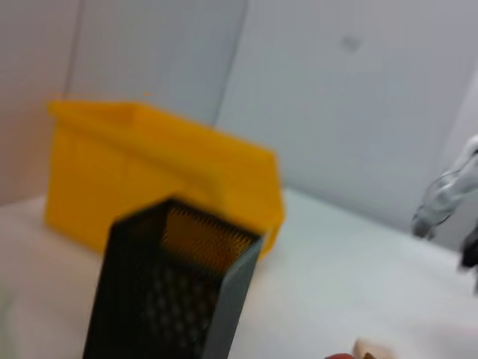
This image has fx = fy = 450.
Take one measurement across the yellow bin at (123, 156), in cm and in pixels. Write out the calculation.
True size ≈ 23.0 cm
Edges: (50, 174), (280, 182)
Apparent size = √((280 − 50)² + (182 − 174)²) = 230 px
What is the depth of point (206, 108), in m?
0.83
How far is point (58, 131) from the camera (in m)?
0.43
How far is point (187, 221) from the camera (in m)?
0.30
